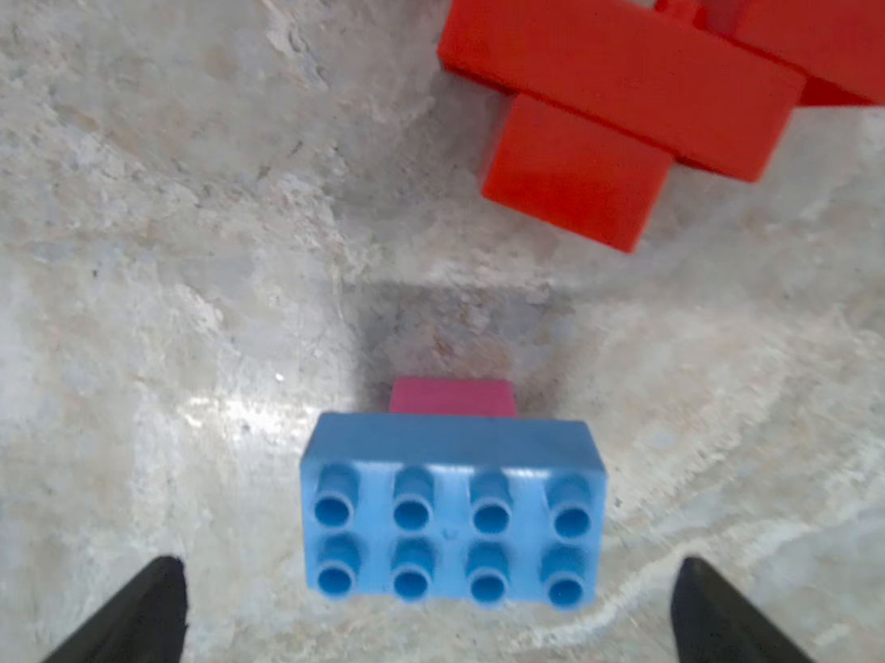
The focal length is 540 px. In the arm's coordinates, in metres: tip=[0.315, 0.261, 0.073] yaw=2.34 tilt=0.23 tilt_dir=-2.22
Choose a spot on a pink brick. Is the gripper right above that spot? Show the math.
Pink brick: pixel (453, 396)
Where the gripper would land: (448, 513)
Gap right in the image: about 0.001 m
Gap up in the image: about 0.011 m
Image right, in the arm's axes = (cos(yaw), sin(yaw)) = (cos(2.34), sin(2.34)) = (-0.696, 0.718)
Image up, in the arm's axes = (-sin(yaw), cos(yaw)) = (-0.718, -0.696)
Move = gap right * image right + gap up * image up = 0.001 * (-0.696, 0.718) + 0.011 * (-0.718, -0.696) = (-0.009, -0.007) m
Target = tip + move = (0.315, 0.261) + (-0.009, -0.007) = (0.306, 0.254) m
Distance to move = sqrt((-0.009)^2 + (-0.007)^2) = 0.011 m
Lined up (within 0.02 m)? 0.011 < 0.02, so yes
